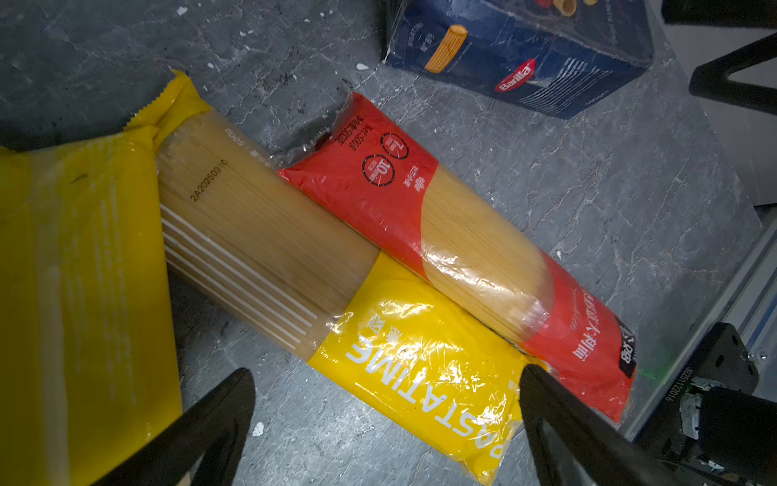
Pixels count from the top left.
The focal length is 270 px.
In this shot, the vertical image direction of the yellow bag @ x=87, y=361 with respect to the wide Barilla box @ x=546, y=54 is down.
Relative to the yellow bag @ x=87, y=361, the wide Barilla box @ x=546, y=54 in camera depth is farther.
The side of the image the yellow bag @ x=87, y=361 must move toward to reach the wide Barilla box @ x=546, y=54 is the right.
